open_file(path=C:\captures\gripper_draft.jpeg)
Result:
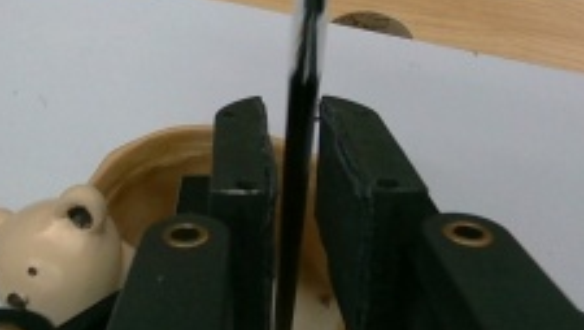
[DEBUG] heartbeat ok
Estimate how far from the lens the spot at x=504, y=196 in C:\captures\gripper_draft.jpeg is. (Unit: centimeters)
23.2 cm.
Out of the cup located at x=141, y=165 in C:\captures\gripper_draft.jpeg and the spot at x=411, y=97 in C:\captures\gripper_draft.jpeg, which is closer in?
The cup located at x=141, y=165 in C:\captures\gripper_draft.jpeg is nearer.
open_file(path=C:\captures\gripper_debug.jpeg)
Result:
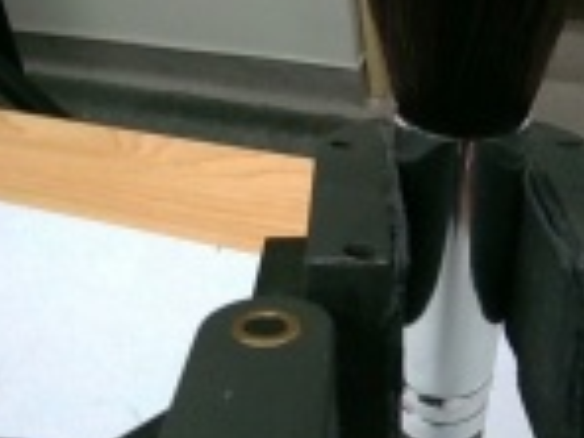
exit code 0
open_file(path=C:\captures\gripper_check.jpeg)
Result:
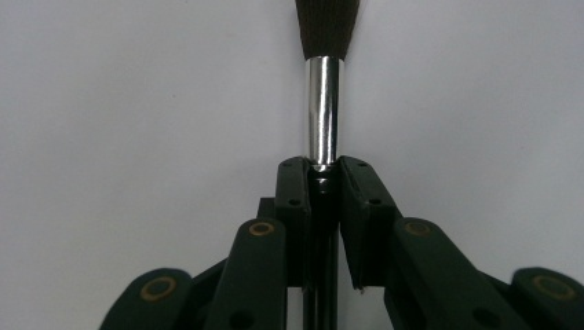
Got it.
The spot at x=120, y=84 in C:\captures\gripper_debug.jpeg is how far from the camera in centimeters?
Roughly 177.5 cm from the viewpoint.
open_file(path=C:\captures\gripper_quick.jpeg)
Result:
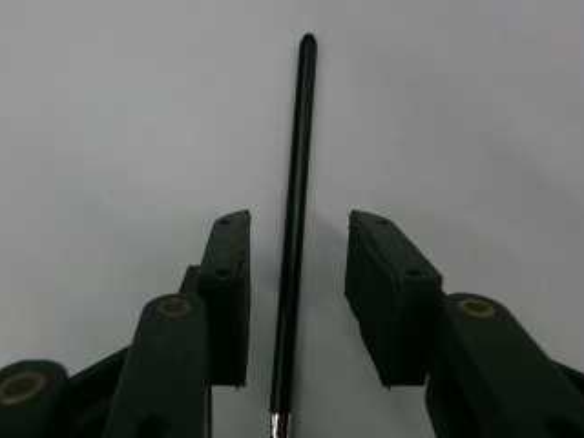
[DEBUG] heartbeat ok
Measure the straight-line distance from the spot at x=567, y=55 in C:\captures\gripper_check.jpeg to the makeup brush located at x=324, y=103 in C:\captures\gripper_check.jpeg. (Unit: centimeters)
About 9.8 cm apart.
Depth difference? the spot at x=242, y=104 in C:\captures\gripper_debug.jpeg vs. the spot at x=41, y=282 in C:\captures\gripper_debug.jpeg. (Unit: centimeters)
About 127.1 cm.
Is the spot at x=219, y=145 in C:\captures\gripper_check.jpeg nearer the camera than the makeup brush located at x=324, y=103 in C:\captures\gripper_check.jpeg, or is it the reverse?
The makeup brush located at x=324, y=103 in C:\captures\gripper_check.jpeg is closer.
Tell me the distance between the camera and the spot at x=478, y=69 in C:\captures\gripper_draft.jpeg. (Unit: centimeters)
Roughly 26.9 cm from the viewpoint.
